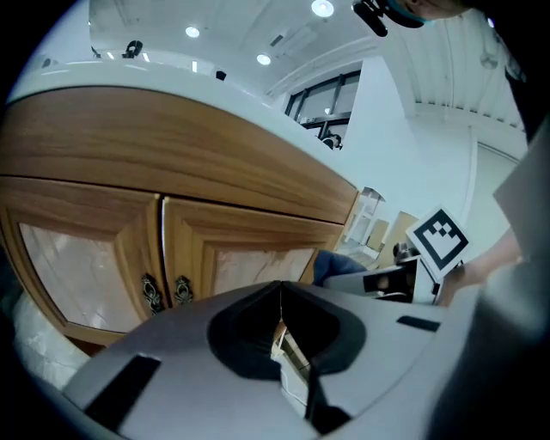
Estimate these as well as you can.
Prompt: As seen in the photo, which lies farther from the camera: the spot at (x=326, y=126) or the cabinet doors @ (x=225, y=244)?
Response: Looks like the spot at (x=326, y=126).

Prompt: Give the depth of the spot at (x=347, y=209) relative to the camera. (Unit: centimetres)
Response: It's 22.7 cm away.

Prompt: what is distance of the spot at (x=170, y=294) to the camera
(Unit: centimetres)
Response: That's 10.8 cm.

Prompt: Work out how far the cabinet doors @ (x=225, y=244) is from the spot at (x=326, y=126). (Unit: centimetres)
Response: Close to 409.8 cm.

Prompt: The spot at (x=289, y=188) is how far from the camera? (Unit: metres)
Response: The spot at (x=289, y=188) sits about 0.140 m away.

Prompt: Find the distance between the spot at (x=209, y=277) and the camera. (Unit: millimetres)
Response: Estimated at 131 mm.

